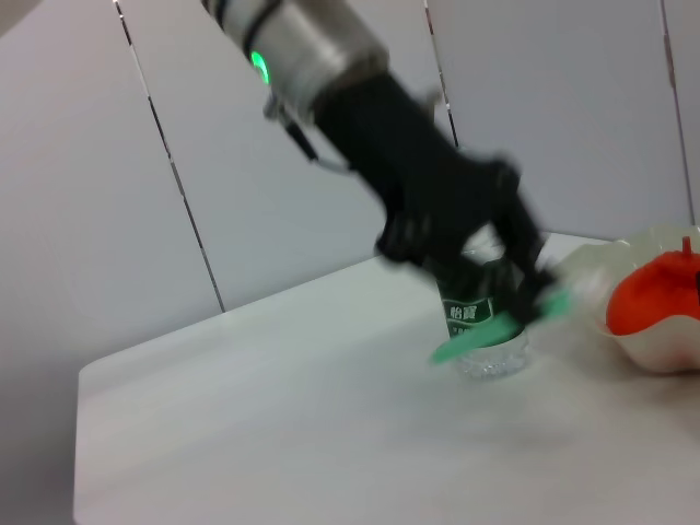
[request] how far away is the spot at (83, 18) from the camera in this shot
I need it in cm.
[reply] Approximately 80.2 cm.
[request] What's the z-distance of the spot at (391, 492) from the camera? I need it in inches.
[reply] Approximately 16.4 in.
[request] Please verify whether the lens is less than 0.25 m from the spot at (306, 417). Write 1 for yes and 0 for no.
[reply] 0
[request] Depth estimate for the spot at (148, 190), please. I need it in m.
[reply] Approximately 0.869 m.
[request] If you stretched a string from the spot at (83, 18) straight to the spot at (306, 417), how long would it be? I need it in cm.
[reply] Approximately 57.0 cm.
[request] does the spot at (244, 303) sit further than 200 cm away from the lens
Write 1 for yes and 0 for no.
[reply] 0
